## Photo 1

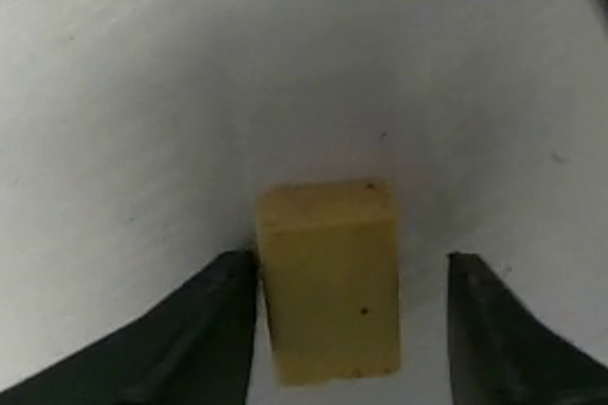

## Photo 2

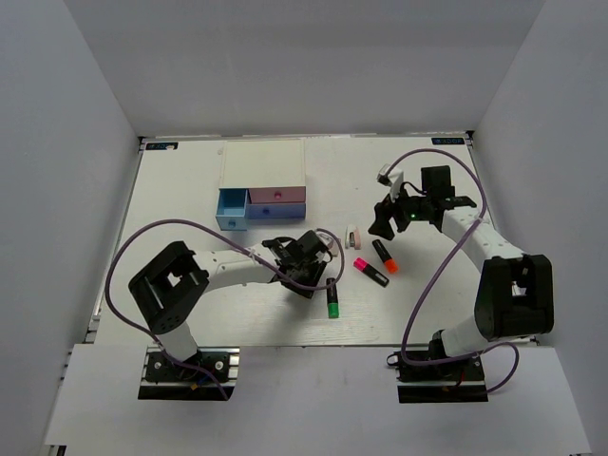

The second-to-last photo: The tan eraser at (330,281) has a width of 0.8 inches.
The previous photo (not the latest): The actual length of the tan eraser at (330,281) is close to 1.3 inches.
